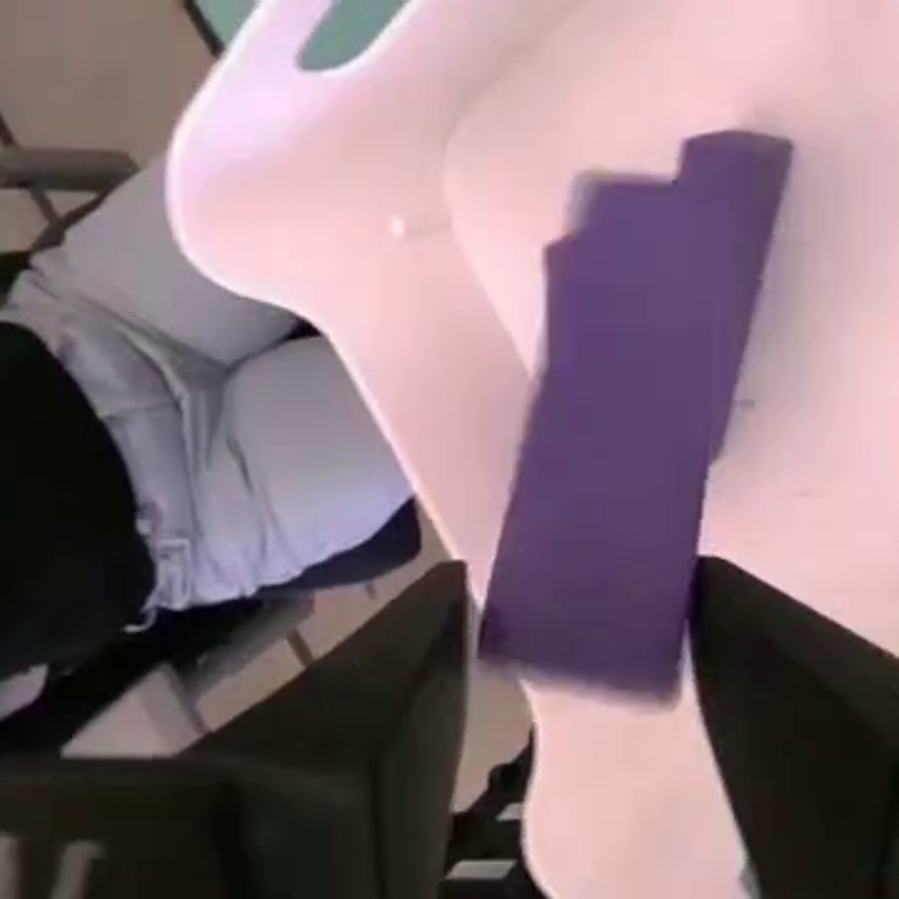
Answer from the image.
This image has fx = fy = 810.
Operator: Can I get the width of the purple block? Tell me briefly.
Robot: About 2.7cm across.
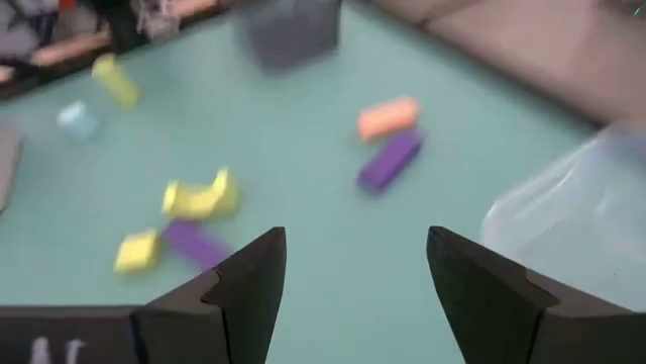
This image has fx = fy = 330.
Operator: Can I get the width of the purple bar at (394,158)? Tell me briefly.
Robot: About 2.7cm across.
